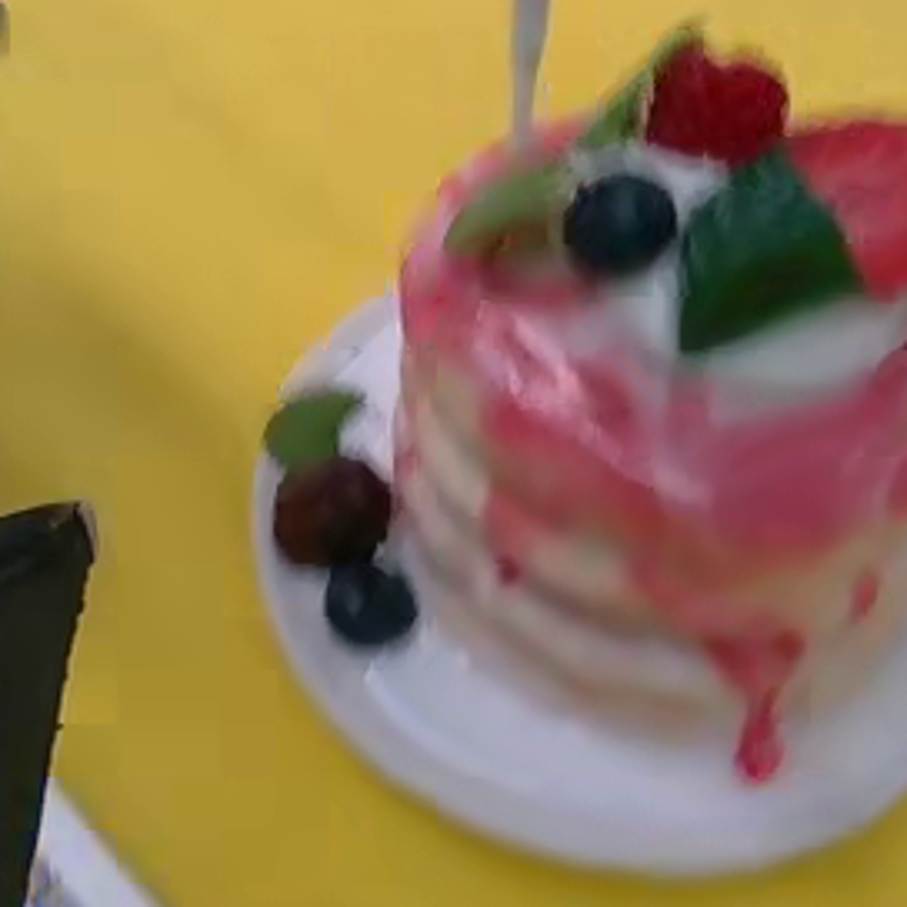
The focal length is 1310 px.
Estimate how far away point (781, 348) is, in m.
0.160
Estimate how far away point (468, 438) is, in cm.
17.3
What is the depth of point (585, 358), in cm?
16.4
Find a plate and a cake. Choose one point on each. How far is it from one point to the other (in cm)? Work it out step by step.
Plate: at (545, 778), depth ≈ 18.7 cm
Cake: at (715, 351), depth ≈ 15.9 cm
Gap across the image ≈ 6.3 cm
Depth gap = 18.7 - 15.9 = 2.8 cm
Distance = √(gap across the image² + depth gap²) = √(6.3² + 2.8²) = 6.9 cm
